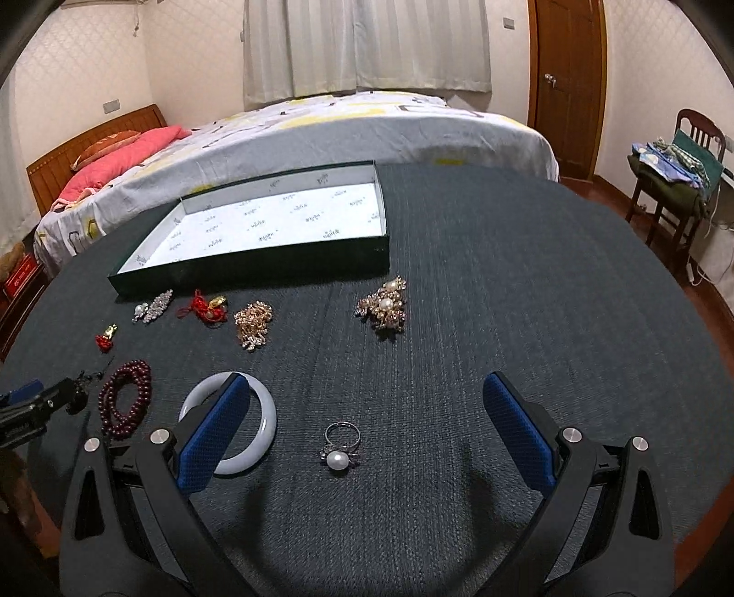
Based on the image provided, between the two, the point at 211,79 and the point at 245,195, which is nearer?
the point at 245,195

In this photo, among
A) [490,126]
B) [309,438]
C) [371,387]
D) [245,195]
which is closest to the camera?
[309,438]

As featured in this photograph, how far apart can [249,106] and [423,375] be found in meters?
2.134

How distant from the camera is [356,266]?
235mm

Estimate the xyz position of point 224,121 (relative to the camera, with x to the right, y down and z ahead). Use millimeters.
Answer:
(-926, -1133, 1402)

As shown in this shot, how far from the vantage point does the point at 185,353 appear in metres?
0.189

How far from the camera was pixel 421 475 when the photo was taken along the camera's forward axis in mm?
121

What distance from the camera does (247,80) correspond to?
1.398 meters

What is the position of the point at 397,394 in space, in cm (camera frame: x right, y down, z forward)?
(1.8, 5.7, 15.8)

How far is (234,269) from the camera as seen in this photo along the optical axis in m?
0.231

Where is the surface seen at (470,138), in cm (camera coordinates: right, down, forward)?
(21.8, -33.0, 49.9)

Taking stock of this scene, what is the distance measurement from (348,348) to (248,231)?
217mm

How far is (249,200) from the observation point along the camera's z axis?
1.284 ft

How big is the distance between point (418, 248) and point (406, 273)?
0.040 meters

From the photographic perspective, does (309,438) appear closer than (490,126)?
Yes

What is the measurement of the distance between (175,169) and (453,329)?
2.445 ft

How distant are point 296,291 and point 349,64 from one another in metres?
1.842

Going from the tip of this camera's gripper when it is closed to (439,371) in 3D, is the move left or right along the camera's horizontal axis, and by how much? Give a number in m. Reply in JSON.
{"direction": "right", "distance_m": 0.044}

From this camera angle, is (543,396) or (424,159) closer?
(543,396)

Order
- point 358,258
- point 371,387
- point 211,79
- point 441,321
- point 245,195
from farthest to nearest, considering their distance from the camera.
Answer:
point 211,79
point 245,195
point 358,258
point 441,321
point 371,387

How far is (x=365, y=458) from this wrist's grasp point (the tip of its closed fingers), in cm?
4.9

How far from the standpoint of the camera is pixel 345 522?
0.105 meters

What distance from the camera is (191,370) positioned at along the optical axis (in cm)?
17.8

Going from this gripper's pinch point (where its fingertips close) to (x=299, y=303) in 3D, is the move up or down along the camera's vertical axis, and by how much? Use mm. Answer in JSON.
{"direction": "up", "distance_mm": 31}

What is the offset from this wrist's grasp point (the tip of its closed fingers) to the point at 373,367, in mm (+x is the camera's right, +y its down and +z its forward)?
(3, 8, 44)

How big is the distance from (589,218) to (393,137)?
0.397 metres

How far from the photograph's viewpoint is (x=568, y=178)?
181.2cm
